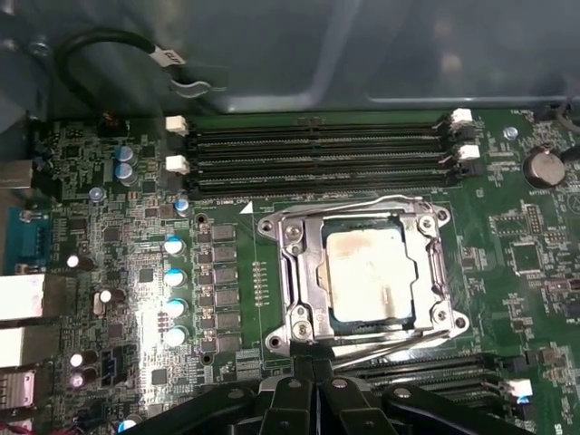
real distance the cpu seen at <367, 272> to the spot at pixel <210, 410>: 10.4 cm
straight-line distance the spot at pixel <38, 230> to the spot at pixel <137, 107>: 7.6 cm
straight-line distance the spot at pixel <214, 352> to the spot at pixel <472, 100>: 19.7 cm
the spot at pixel <472, 100> behind the spot at pixel <76, 251> (depth): 3.4 cm
the spot at pixel <210, 410>/the spot at pixel <214, 352> closer to camera: The spot at pixel <210, 410>
